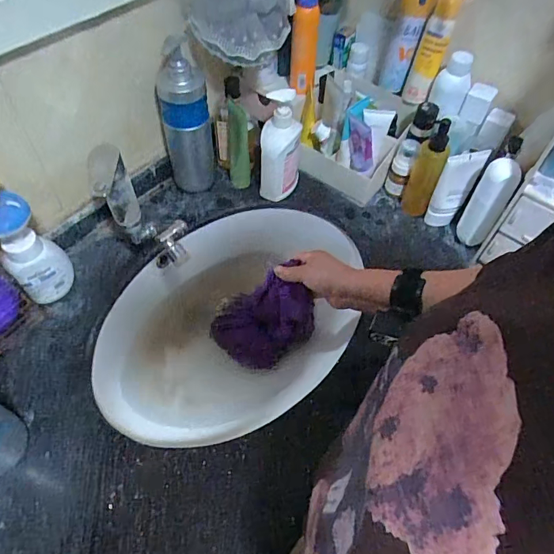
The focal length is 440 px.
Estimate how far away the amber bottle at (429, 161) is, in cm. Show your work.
Edges: (448, 119), (408, 214)
True size ≈ 17.5 cm
Apparent size = √((448 − 408)² + (214 − 119)²) = 103 px
Depth = focal length × true size / apparent size = 440 × 17.5 / 103 = 74.8 cm
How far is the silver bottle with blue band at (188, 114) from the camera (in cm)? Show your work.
Edges: (173, 35), (193, 193)
True size ≈ 26.4 cm
Apparent size = √((193 − 173)² + (193 − 35)²) = 159 px
Depth = focal length × true size / apparent size = 440 × 26.4 / 159 = 73.1 cm
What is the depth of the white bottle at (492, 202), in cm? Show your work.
Edges: (513, 159), (464, 244)
True size ≈ 15.6 cm
Apparent size = √((513 − 464)² + (244 − 159)²) = 98 px
Depth = focal length × true size / apparent size = 440 × 15.6 / 98 = 70.0 cm
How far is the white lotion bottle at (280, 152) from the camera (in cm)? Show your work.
Edges: (284, 89), (275, 202)
True size ≈ 19.5 cm
Apparent size = √((284 − 275)² + (202 − 89)²) = 113 px
Depth = focal length × true size / apparent size = 440 × 19.5 / 113 = 75.9 cm
